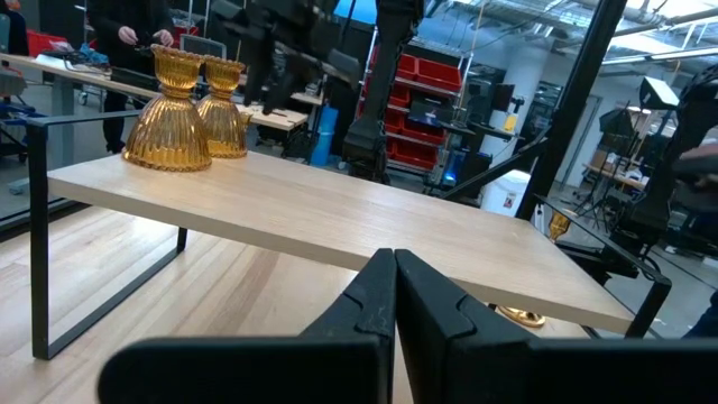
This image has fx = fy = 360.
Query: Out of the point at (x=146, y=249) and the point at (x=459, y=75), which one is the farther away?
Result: the point at (x=459, y=75)
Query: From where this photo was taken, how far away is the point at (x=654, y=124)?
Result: 11.1 feet
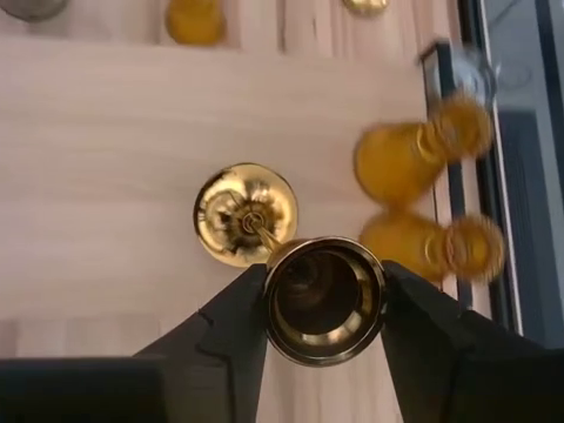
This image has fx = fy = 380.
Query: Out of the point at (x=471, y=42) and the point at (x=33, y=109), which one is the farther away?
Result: the point at (x=471, y=42)
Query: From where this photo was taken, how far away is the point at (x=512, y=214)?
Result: 2.2 feet
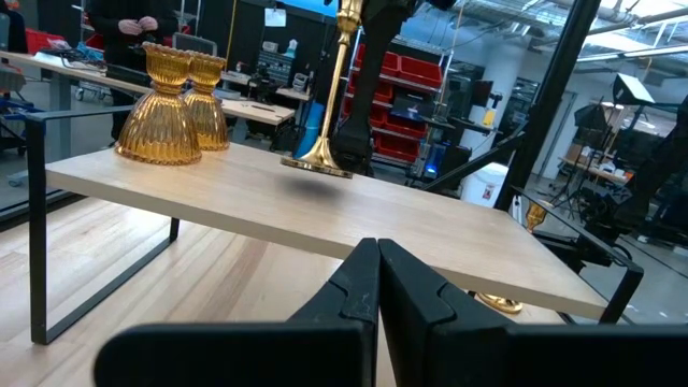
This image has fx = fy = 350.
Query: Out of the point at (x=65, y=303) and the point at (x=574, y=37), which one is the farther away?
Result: the point at (x=574, y=37)
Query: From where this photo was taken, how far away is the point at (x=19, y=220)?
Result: 1.3 feet
